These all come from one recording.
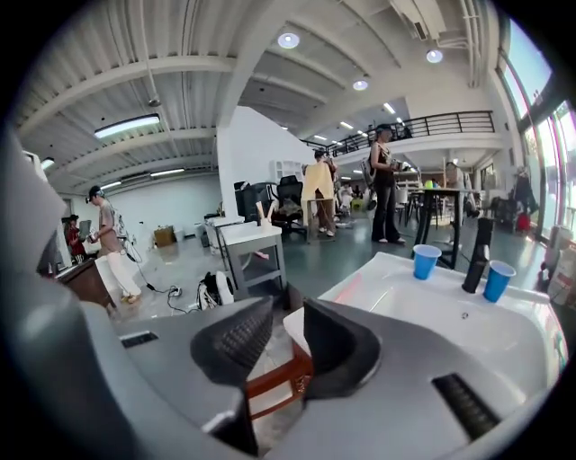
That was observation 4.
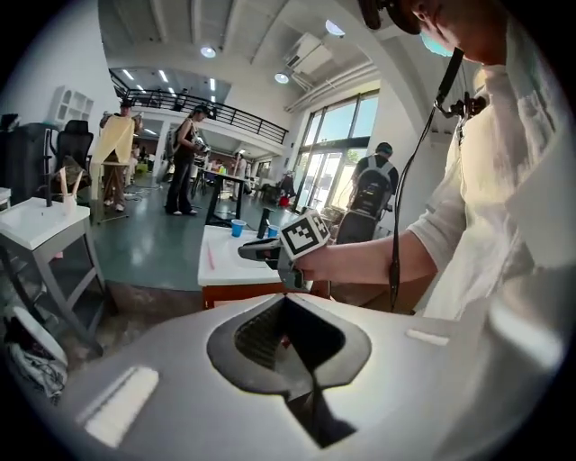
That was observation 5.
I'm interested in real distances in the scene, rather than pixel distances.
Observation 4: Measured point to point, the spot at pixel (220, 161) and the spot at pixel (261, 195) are 1.12 m apart.
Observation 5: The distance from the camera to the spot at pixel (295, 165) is 5.41 m.
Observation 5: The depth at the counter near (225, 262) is 0.46 m.
